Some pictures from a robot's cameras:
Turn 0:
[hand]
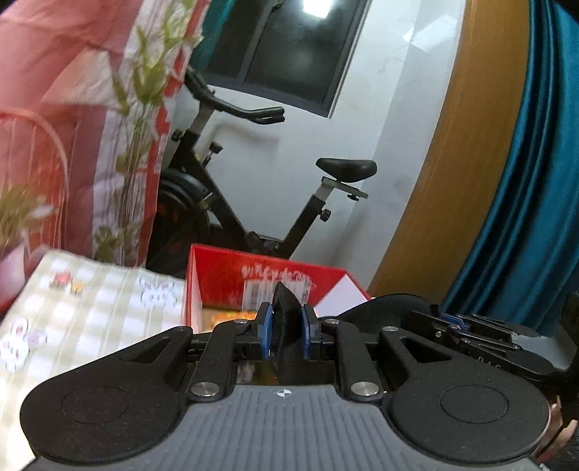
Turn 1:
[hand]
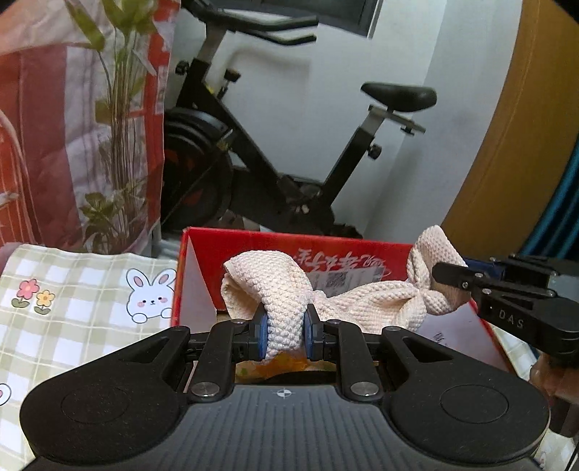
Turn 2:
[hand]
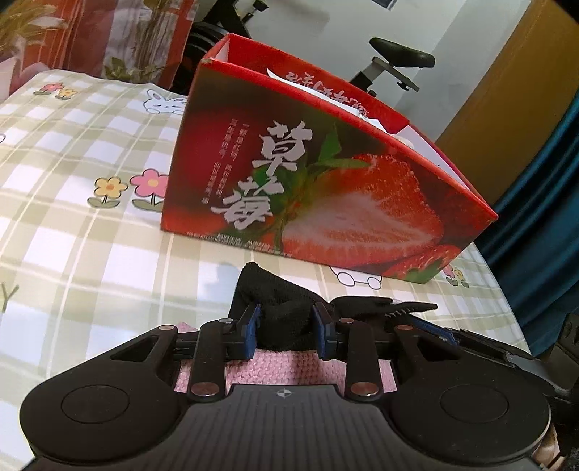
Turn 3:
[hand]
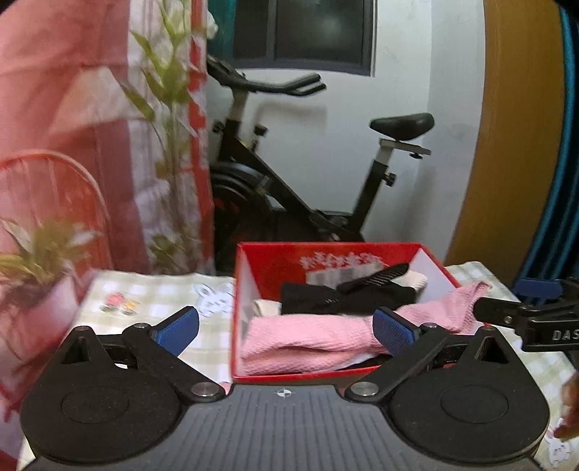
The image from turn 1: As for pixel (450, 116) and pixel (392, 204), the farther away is pixel (392, 204).
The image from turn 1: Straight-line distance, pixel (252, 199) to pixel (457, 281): 34.1 in.
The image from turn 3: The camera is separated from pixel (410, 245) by 16.4 in.
